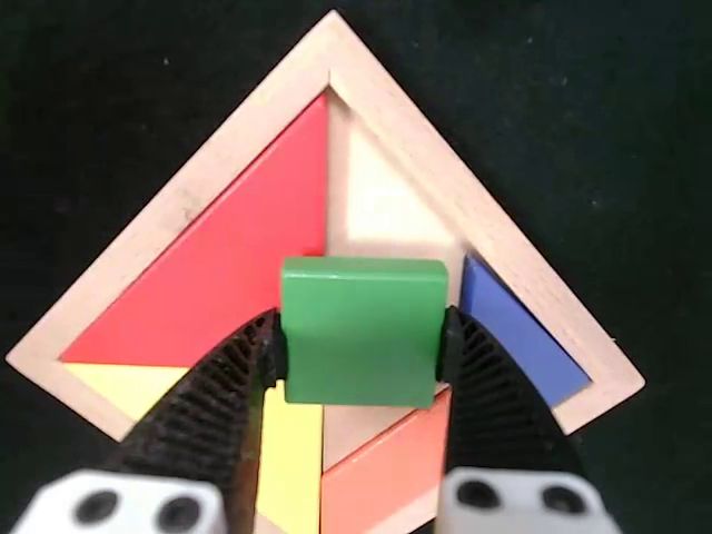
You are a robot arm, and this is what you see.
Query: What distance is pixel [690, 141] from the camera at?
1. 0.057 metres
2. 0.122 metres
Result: 2.
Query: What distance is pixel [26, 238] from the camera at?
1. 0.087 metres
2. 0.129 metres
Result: 2.
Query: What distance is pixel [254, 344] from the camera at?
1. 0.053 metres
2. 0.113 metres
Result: 2.
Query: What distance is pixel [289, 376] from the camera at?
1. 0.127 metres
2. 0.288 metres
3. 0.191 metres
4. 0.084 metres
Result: 1.
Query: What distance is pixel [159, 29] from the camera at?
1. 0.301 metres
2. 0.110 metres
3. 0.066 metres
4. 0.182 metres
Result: 2.
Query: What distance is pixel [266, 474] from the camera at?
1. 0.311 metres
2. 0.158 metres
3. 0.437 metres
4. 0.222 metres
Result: 2.
